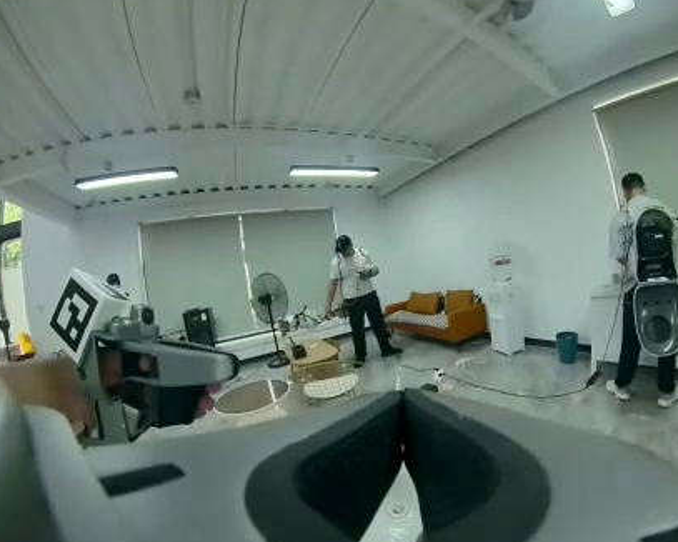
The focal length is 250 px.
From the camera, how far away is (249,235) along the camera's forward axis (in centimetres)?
433.3

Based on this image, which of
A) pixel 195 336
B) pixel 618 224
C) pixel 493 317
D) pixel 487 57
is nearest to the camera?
pixel 618 224

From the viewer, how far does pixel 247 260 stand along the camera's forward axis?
14.171ft

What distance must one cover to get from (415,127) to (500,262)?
74.77 inches

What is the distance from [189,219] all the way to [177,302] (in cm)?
134.5

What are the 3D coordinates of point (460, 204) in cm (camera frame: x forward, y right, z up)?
(313.4, 165.7, 94.8)

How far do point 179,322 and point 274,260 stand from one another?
1.868m

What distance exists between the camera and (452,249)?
3386mm

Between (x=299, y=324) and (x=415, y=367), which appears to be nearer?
(x=415, y=367)

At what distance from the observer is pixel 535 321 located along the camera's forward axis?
2243mm

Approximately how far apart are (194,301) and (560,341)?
4.996 meters

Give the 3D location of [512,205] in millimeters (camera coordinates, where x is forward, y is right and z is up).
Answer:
(2400, 1974, 779)

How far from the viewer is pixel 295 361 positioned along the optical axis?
8.353ft

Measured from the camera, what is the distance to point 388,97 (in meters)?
2.088

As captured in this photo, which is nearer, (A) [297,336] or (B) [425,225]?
(B) [425,225]

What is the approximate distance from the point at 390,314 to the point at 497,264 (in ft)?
7.098

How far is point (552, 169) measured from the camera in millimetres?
1878

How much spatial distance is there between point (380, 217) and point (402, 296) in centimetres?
166.3

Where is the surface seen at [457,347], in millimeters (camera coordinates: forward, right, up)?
(2928, 1501, -1019)

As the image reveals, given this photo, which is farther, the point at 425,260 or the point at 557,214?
the point at 425,260

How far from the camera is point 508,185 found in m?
2.399

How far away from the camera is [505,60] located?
1.264 m

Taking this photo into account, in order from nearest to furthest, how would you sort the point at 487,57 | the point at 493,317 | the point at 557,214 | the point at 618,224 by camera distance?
the point at 618,224
the point at 487,57
the point at 557,214
the point at 493,317
